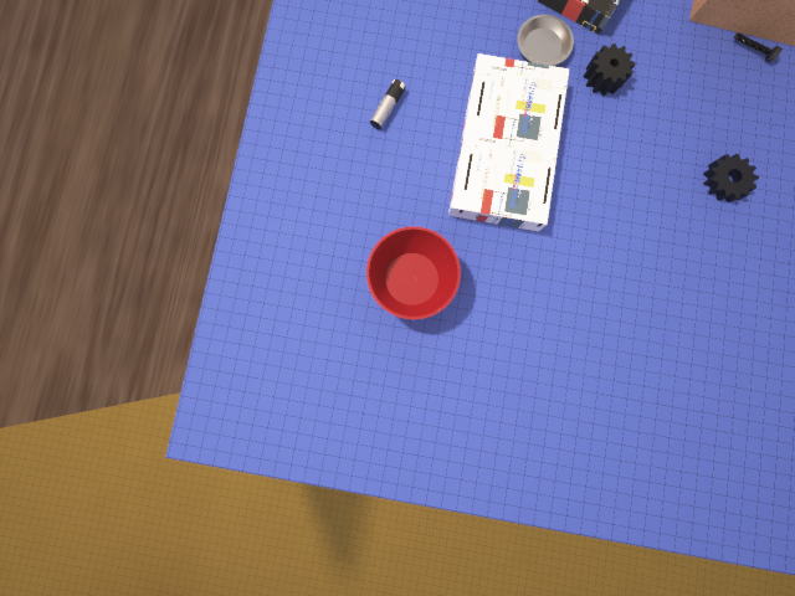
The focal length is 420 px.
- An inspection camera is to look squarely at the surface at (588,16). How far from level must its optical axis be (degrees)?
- 0°
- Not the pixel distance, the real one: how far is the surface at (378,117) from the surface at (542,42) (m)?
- 0.191 meters
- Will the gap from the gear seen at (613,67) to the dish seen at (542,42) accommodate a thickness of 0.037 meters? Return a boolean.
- false
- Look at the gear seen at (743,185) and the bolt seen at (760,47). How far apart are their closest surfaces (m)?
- 0.113 meters
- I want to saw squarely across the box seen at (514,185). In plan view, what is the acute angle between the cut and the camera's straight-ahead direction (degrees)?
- 80°
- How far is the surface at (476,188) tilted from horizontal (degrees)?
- 0°
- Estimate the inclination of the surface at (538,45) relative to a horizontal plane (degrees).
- 0°
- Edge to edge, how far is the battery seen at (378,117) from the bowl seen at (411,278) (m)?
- 0.119 meters
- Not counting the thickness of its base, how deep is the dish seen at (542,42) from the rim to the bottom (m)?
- 0.007 meters
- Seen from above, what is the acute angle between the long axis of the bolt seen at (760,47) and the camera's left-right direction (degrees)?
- 30°
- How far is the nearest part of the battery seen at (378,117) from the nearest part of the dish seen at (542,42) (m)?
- 0.123 meters
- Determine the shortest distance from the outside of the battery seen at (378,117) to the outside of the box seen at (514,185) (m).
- 0.065 meters
